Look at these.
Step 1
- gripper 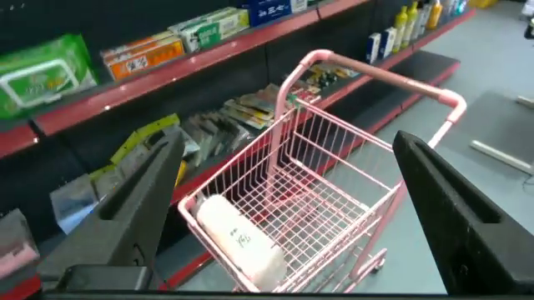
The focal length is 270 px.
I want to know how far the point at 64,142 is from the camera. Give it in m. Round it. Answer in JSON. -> {"result_m": 0.9}
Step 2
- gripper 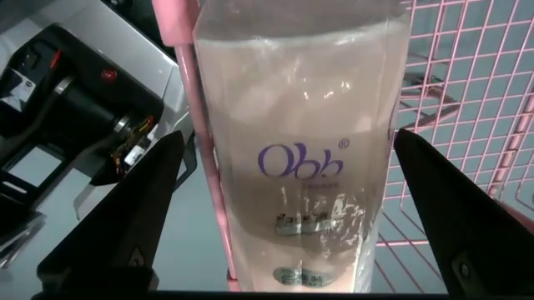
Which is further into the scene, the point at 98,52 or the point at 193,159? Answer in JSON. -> {"result": "point at 193,159"}
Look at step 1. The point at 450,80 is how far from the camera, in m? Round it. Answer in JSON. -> {"result_m": 2.1}
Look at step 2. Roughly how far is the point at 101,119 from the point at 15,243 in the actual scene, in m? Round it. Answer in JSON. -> {"result_m": 0.3}
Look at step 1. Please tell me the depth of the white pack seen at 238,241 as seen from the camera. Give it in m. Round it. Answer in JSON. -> {"result_m": 0.5}
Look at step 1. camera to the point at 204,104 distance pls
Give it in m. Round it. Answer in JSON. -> {"result_m": 1.2}
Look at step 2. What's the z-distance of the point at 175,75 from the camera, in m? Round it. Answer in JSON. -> {"result_m": 0.6}
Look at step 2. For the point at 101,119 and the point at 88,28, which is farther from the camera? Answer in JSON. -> {"result": "point at 101,119"}
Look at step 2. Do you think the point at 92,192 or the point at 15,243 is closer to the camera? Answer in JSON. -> {"result": "point at 15,243"}
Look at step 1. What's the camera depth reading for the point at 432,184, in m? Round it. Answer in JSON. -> {"result_m": 0.1}
